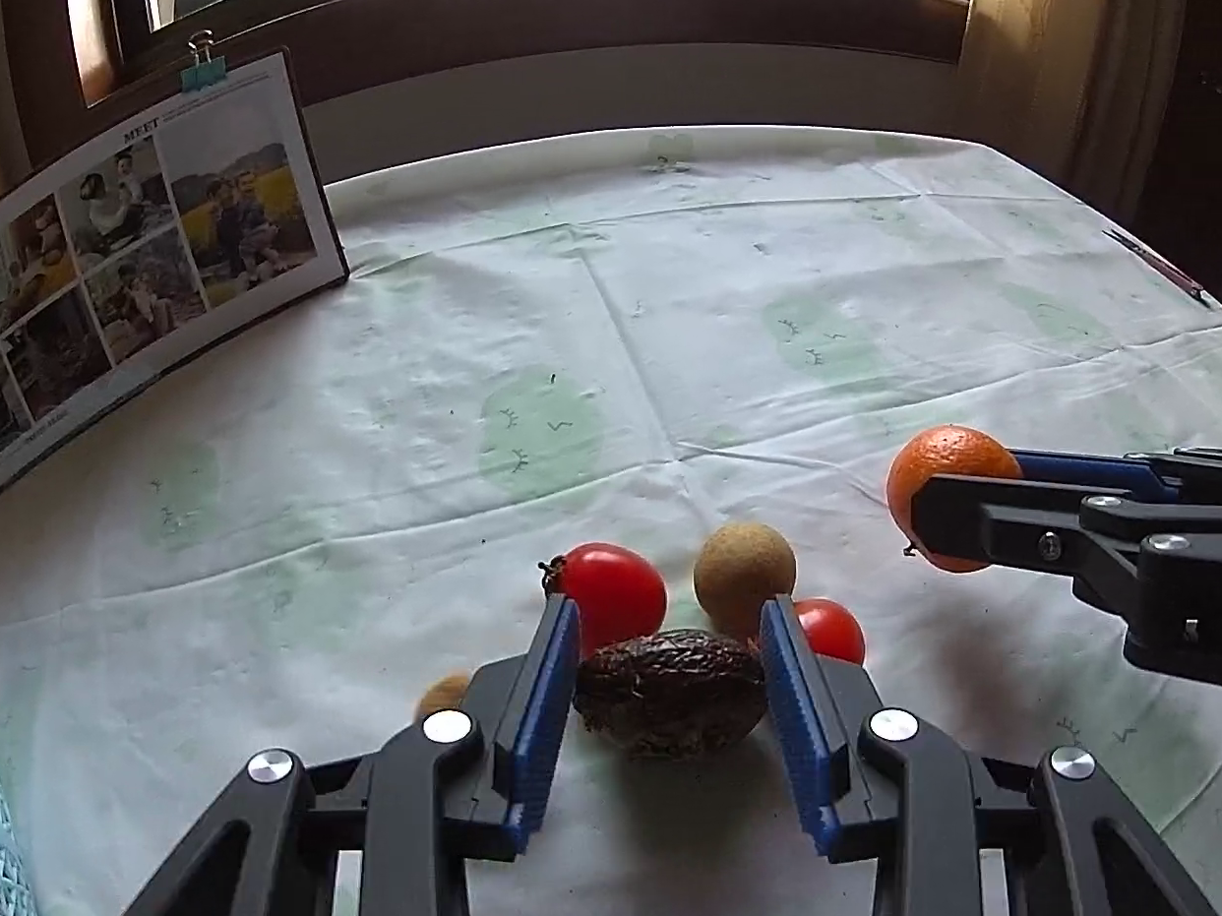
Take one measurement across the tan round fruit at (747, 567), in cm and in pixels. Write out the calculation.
Actual size ≈ 2.7 cm
Endpoints: (708, 615), (777, 532)
Apparent size = √((777 − 708)² + (615 − 532)²) = 108 px
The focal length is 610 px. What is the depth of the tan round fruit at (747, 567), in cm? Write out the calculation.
Depth = focal length × actual size / apparent size = 610 × 2.7 / 108 = 15.2 cm
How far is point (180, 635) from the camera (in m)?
0.141
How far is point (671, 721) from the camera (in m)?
0.111
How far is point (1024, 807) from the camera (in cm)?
6.2
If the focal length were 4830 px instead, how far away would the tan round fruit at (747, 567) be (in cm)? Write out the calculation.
Depth = focal length × actual size / apparent size = 4830 × 2.7 / 108 = 120.8 cm
